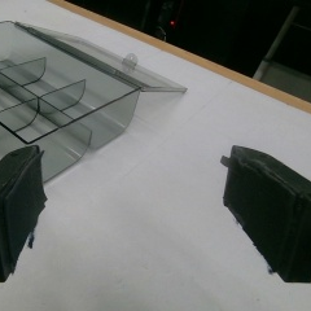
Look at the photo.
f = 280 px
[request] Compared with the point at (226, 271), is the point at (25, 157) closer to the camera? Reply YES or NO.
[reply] YES
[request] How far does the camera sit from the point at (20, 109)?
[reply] Around 24.2 centimeters
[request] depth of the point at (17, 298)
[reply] Around 13.4 centimeters
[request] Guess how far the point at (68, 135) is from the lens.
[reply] Around 18.6 centimeters
